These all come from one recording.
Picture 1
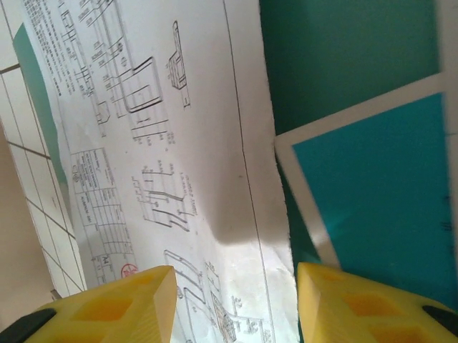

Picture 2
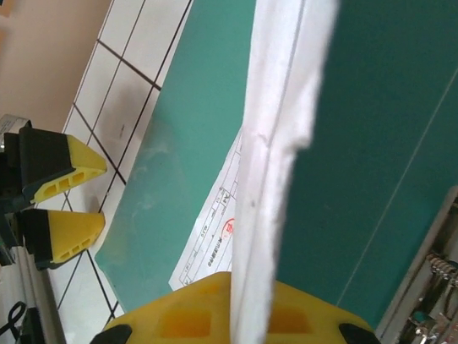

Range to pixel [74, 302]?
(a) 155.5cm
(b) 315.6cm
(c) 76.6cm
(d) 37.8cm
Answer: d
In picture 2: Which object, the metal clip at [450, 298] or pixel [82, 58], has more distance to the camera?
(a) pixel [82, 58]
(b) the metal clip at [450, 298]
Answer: a
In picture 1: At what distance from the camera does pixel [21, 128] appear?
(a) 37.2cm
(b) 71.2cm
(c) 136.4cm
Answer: a
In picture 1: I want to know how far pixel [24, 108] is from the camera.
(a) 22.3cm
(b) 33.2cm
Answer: b
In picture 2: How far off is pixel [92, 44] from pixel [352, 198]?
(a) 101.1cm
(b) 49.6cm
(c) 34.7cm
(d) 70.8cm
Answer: b
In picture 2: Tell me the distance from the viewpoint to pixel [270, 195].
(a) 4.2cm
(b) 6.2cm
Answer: b
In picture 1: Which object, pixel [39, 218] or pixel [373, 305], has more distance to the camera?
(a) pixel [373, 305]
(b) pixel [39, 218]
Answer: b
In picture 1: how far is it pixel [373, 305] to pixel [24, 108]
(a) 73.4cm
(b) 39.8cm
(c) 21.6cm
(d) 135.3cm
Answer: b
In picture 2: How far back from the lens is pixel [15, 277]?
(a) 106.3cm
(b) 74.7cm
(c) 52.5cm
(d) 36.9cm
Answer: c
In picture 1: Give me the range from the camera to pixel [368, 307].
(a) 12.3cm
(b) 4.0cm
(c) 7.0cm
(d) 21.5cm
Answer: c
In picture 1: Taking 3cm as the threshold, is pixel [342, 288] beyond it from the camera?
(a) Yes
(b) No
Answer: a
